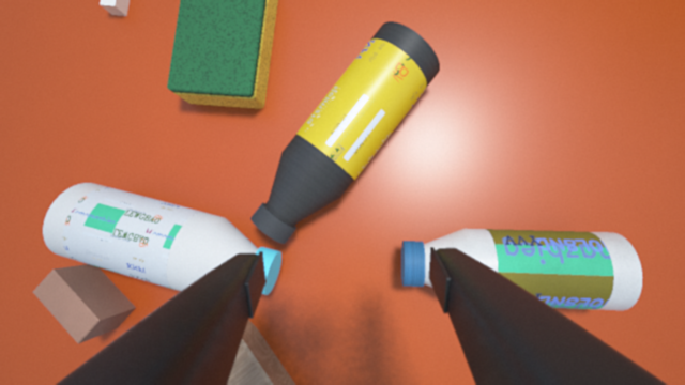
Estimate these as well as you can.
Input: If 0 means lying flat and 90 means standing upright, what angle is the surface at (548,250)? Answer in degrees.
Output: 31
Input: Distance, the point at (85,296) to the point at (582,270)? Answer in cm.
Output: 32.4
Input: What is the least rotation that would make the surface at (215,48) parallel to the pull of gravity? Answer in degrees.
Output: 90
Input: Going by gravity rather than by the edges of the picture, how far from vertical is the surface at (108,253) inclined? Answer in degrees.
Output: 66
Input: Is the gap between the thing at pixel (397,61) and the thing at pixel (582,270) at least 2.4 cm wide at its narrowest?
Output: yes
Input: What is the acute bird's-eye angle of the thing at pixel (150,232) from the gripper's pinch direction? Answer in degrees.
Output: 16
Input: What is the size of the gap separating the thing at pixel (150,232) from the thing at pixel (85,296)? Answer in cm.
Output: 0.9
